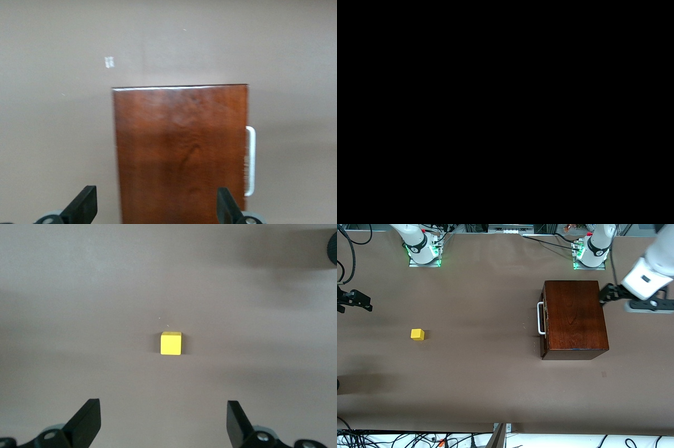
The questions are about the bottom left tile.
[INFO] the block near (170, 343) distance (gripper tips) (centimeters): 36.9
